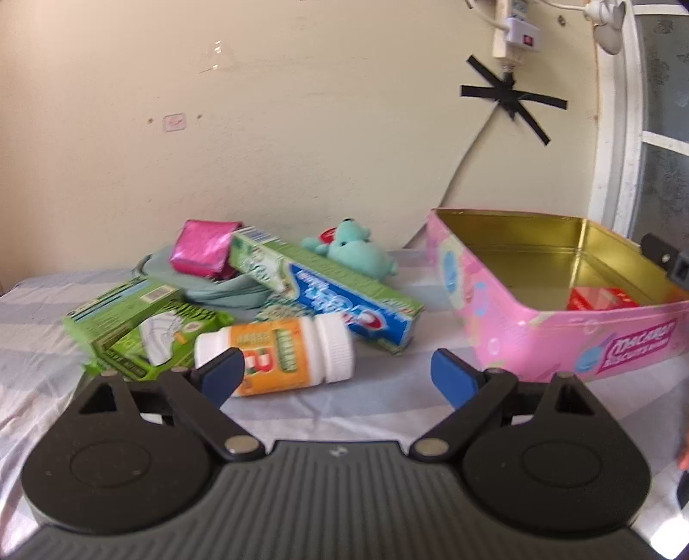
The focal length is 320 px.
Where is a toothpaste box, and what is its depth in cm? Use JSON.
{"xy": [379, 313], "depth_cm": 25.6}
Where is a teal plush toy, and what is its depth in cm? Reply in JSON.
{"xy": [350, 247], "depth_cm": 35.7}
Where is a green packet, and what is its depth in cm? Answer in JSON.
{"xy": [161, 343], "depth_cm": 24.2}
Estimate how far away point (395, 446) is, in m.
0.060
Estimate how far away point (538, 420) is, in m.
0.061
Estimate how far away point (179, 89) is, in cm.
35.7
